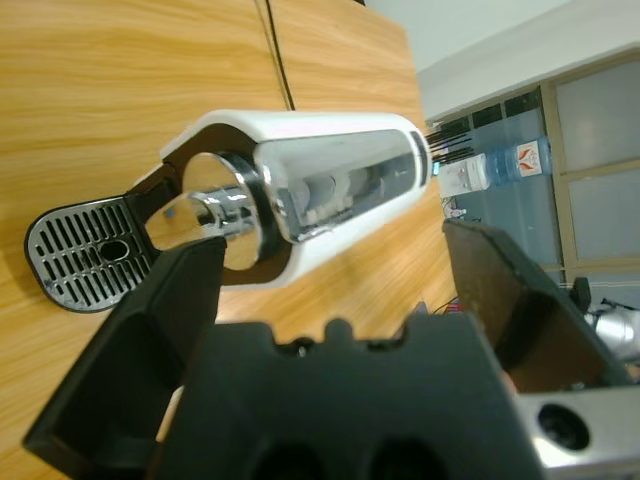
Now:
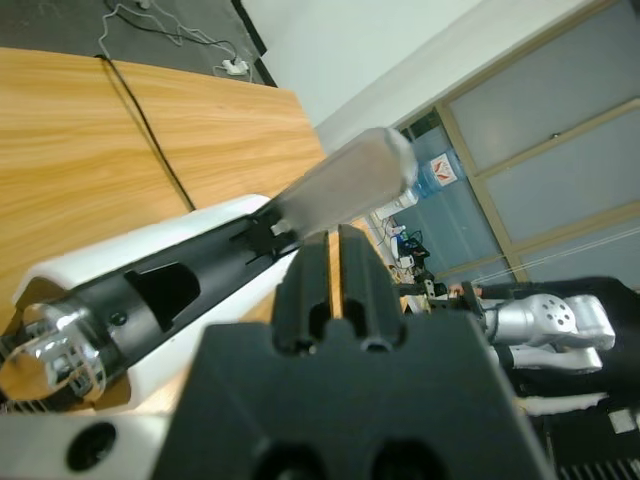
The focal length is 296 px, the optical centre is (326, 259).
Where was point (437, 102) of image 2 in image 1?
[543, 82]
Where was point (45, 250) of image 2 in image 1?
[168, 126]
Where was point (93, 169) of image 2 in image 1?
[218, 57]
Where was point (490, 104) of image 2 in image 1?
[602, 98]
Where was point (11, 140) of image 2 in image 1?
[151, 3]
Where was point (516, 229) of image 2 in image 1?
[587, 243]
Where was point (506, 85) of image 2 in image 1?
[626, 81]
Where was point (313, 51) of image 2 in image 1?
out of view
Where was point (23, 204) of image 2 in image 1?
[154, 73]
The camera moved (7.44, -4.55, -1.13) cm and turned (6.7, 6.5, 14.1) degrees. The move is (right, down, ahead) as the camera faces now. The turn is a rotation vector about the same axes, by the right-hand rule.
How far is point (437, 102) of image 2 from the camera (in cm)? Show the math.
Same point in image 1: (543, 82)
Lens distortion: small
With the camera's turn undone = (543, 82) rotated by (-6.7, -6.5, -14.1) degrees = (445, 98)
Parallax in x = 445 - 437 = 8 px, too small to triangulate
Depth by eye ≈ 229.2 cm
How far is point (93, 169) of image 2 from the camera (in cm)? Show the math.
Same point in image 1: (218, 57)
Lens distortion: small
With the camera's turn undone = (218, 57) rotated by (-6.7, -6.5, -14.1) degrees = (145, 129)
Parallax in x = 145 - 93 = 52 px
Pixels from centre = 145 - 326 = -181 px
Depth = (focal length · move right - pixels from centre · move ahead) / parallax = (296 · 7.44 - (-181) · (-1.13)) / 52 = (2202.24 - 204.53) / 52 = 1997.71 / 52 = 38.4 cm
